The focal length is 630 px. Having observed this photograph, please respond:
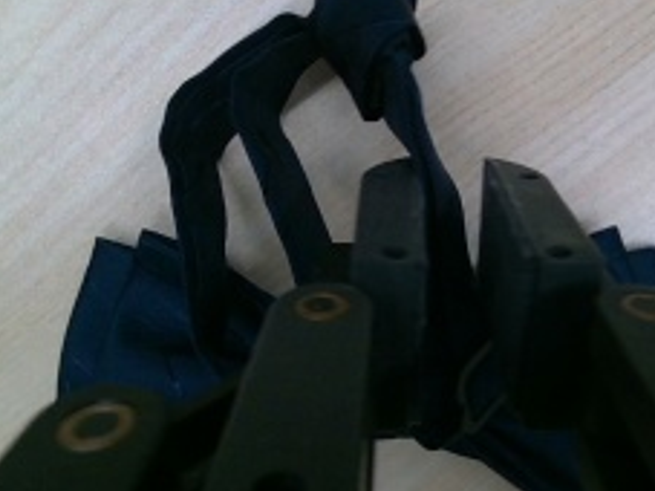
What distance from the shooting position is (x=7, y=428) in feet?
0.452

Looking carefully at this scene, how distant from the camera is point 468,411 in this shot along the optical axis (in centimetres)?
10.0

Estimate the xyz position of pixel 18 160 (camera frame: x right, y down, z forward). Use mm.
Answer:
(-61, -17, 133)

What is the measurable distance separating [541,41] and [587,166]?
0.026 metres

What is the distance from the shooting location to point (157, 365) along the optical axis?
0.113 metres

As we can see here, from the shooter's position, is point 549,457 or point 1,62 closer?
point 549,457

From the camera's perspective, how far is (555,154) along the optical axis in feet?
0.394

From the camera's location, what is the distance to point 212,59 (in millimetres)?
127

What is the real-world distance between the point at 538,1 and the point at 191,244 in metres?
0.081

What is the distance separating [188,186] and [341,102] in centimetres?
3.3

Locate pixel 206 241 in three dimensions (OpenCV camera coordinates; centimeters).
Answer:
(-2.0, -0.1, 11.2)

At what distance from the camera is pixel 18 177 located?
0.133m

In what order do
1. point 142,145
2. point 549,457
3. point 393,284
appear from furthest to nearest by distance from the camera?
point 142,145 > point 549,457 > point 393,284

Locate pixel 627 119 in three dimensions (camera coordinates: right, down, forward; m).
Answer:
(0.060, -0.025, 0.118)

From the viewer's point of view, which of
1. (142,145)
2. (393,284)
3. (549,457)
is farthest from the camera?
(142,145)

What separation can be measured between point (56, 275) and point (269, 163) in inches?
2.16

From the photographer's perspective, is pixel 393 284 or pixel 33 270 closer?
pixel 393 284

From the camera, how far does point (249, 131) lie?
108 mm

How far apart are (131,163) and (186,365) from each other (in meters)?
0.044

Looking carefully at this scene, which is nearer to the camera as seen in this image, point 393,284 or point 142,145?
point 393,284

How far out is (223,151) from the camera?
0.394 ft

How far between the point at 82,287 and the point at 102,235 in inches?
0.44

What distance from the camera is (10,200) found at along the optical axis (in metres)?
0.134
